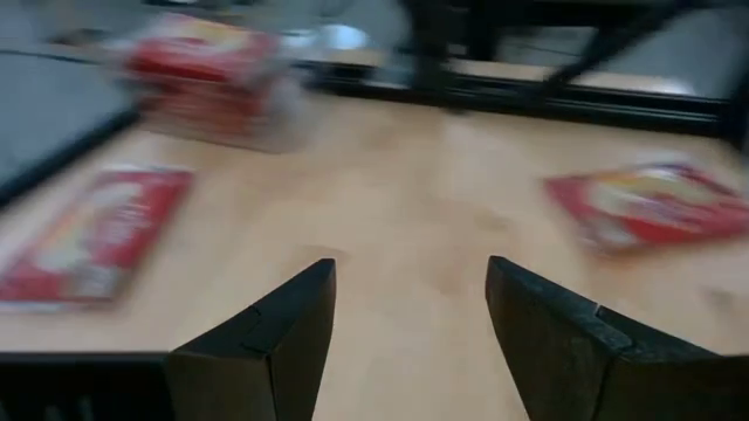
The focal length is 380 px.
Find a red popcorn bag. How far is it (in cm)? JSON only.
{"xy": [71, 268], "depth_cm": 31.8}
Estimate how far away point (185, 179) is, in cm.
40.8
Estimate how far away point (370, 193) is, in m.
0.385
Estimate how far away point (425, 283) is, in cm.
30.0
